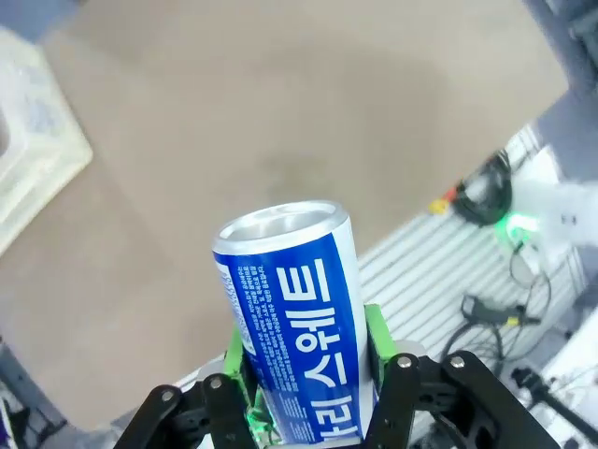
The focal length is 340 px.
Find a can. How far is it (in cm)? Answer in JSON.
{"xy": [285, 256], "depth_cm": 10.8}
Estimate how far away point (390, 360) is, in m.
0.11
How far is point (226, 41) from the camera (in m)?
0.43
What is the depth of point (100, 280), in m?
0.46
